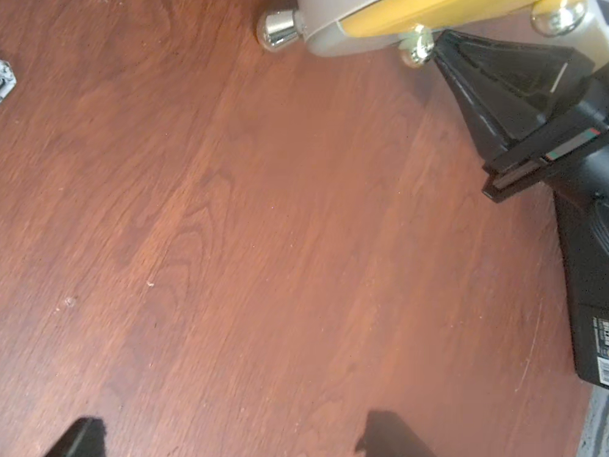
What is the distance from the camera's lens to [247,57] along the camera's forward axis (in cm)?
26.0

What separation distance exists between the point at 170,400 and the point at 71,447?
0.626 feet

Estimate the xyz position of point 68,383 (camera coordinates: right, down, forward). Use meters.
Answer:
(-0.128, 0.078, 0.211)

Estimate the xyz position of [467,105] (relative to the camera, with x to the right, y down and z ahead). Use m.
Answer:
(0.117, -0.086, 0.320)

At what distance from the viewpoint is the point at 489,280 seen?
0.500m

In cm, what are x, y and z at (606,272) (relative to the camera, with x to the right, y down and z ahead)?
(36.3, 4.7, 57.7)

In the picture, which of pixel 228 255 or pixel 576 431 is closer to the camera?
pixel 228 255

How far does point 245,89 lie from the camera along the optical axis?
0.262m

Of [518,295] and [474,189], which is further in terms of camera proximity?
[518,295]

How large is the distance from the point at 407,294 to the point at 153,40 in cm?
30.1

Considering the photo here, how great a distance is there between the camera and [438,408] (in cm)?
45.8

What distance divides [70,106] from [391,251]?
0.926ft

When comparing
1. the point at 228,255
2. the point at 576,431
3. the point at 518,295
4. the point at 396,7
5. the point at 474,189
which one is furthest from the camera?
the point at 576,431

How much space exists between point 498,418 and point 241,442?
1.216ft

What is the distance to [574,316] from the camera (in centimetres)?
63.9

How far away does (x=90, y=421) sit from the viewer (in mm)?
88

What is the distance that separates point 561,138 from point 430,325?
0.694 ft

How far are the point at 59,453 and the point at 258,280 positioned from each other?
214 mm

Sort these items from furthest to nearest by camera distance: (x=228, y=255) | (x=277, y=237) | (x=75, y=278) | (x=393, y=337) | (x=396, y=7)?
(x=393, y=337) → (x=277, y=237) → (x=228, y=255) → (x=75, y=278) → (x=396, y=7)

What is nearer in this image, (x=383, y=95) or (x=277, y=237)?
(x=277, y=237)

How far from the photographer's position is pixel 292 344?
1.037 feet

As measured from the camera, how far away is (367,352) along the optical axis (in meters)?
0.375

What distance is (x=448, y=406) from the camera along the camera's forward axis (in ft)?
1.538
